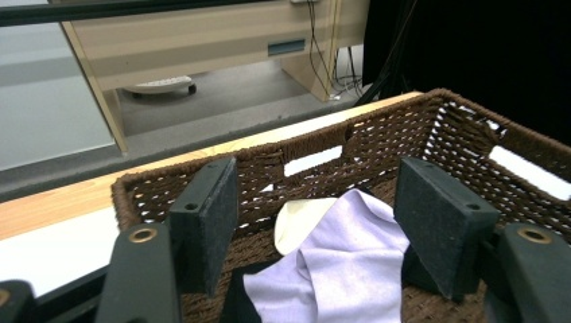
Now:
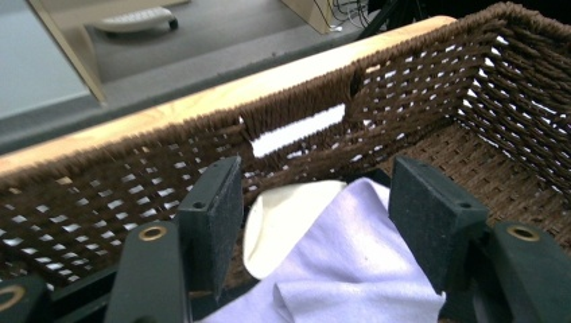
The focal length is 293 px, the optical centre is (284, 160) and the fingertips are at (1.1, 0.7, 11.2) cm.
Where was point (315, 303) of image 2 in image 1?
[324, 261]
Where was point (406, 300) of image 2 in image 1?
[380, 260]
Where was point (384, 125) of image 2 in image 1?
[368, 162]
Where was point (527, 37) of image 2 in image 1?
[455, 109]
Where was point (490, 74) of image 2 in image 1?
[439, 131]
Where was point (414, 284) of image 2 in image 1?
[385, 250]
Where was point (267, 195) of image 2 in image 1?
[290, 204]
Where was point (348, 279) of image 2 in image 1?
[344, 250]
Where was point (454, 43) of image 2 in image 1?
[411, 111]
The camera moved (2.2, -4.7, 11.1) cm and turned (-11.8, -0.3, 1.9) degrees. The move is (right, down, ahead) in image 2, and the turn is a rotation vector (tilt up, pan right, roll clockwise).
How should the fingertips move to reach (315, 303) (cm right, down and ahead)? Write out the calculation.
Same point in image 1: (324, 261)
Lens distortion: small
With the camera's turn undone = (324, 261) rotated by (11.8, 0.3, -1.9) degrees = (326, 196)
Parallax in y = 196 - 303 = -107 px
Pixels from centre = 196 - 160 = 36 px
Depth = (focal length · move down - pixels from centre · move ahead) / parallax = (293 · (-4.7) - 36 · 11.1) / (-107) = (-1377.1 - 399.6) / (-107) = -1776.7 / (-107) = 16.6 cm
Right of the camera = (x - centre x) · depth / focal length = (315 - 284) · 16.6 / 293 = 1.8 cm
Down from the camera = (y - centre y) · depth / focal length = (303 - 160) · 16.6 / 293 = 8.1 cm
Offset = (right, down, depth) - fingertips = (1.8, 8.1, 16.6) - (1.1, 0.7, 11.2) = (0.7, 7.4, 5.4) cm
If I closed now, would that point be between the fingertips? no
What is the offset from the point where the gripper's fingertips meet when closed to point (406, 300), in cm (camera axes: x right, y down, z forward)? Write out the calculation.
Same point in image 1: (380, 260)
Lens distortion: small
With the camera's turn undone = (380, 260) rotated by (11.8, 0.3, -1.9) degrees = (379, 193)
Parallax in y = 193 - 300 = -107 px
Pixels from centre = 193 - 160 = 33 px
Depth = (focal length · move down - pixels from centre · move ahead) / parallax = (293 · (-4.7) - 33 · 11.1) / (-107) = (-1377.1 - 366.3) / (-107) = -1743.4 / (-107) = 16.3 cm
Right of the camera = (x - centre x) · depth / focal length = (406 - 284) · 16.3 / 293 = 6.8 cm
Down from the camera = (y - centre y) · depth / focal length = (300 - 160) · 16.3 / 293 = 7.8 cm
Offset = (right, down, depth) - fingertips = (6.8, 7.8, 16.3) - (1.1, 0.7, 11.2) = (5.7, 7.1, 5.1) cm
If I closed now, would that point be between the fingertips? no
